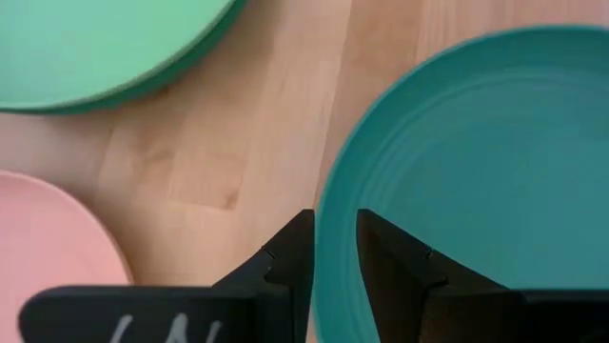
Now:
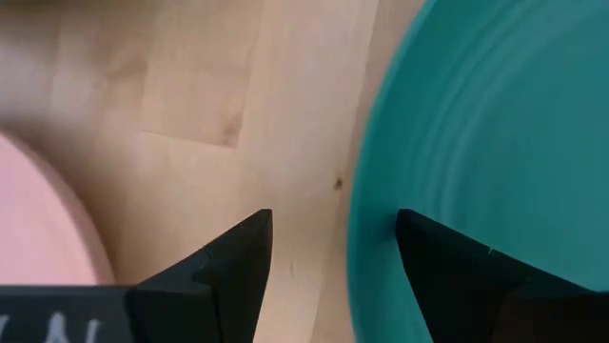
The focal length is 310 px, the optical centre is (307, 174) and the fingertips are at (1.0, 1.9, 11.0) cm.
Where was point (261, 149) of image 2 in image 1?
[252, 212]
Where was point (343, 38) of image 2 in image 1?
[307, 142]
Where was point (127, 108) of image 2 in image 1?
[157, 182]
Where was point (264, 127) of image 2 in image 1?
[254, 197]
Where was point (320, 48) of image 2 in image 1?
[293, 146]
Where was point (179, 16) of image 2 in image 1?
[199, 120]
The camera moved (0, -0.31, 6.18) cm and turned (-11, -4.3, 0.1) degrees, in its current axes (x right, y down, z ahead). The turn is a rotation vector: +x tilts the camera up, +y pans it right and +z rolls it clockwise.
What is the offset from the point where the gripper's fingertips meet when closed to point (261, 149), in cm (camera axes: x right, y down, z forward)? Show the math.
Same point in image 1: (252, 212)
Lens distortion: small
With the camera's turn undone = (252, 212) rotated by (11, 4.3, -0.1) degrees = (276, 152)
Disparity in x = 276 − 261 = 15 px
Pixels from centre = 276 − 307 = -31 px
Depth = (focal length × move right − pixels from centre × move ahead) / disparity = (310 × 0 − (-31) × 6.18) / 15 = (0 − (-191.58)) / 15 = 191.58 / 15 = 12.8 cm
Right of the camera = (x − centre x) × depth / focal length = (261 − 307) × 12.8 / 310 = -1.9 cm
Down from the camera = (y − centre y) × depth / focal length = (149 − 174) × 12.8 / 310 = -1.0 cm
Offset = (right, down, depth) − fingertips = (-1.9, -1.0, 12.8) − (1.0, 1.9, 11.0) = (-2.9, -2.9, 1.8) cm
Between the fingers? no
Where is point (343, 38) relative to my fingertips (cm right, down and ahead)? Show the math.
Same point in image 1: (307, 142)
Lens distortion: small
With the camera's turn undone = (307, 142) rotated by (11, 4.3, -0.1) degrees = (331, 80)
Disparity in y = 80 − 38 = 42 px
Pixels from centre = 80 − 174 = -94 px
Depth = (focal length × move down − pixels from centre × move ahead) / disparity = (310 × (-0.31) − (-94) × 6.18) / 42 = (-96.1 − (-580.92)) / 42 = 484.82 / 42 = 11.5 cm
Right of the camera = (x − centre x) × depth / focal length = (343 − 307) × 11.5 / 310 = 1.3 cm
Down from the camera = (y − centre y) × depth / focal length = (38 − 174) × 11.5 / 310 = -5.0 cm
Offset = (right, down, depth) − fingertips = (1.3, -5.0, 11.5) − (1.0, 1.9, 11.0) = (0.3, -6.9, 0.5) cm
Between the fingers? no
